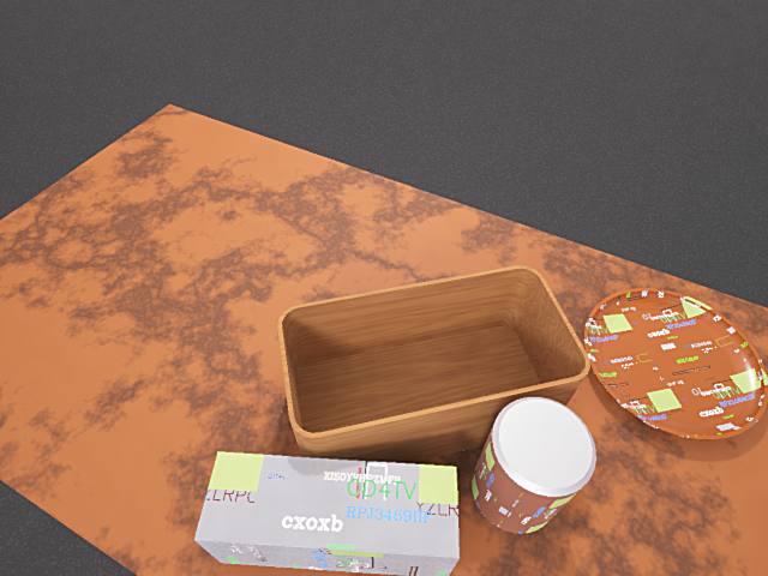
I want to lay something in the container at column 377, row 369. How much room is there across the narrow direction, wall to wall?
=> 11.9 centimeters
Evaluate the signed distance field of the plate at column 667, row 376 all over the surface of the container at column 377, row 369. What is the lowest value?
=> 4.8 centimeters
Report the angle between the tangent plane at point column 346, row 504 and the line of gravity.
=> 90°
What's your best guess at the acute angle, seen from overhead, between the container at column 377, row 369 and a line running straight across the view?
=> 13°
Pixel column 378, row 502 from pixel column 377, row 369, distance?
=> 17.0 centimeters
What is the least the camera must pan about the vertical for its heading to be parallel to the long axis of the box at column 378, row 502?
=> 88°
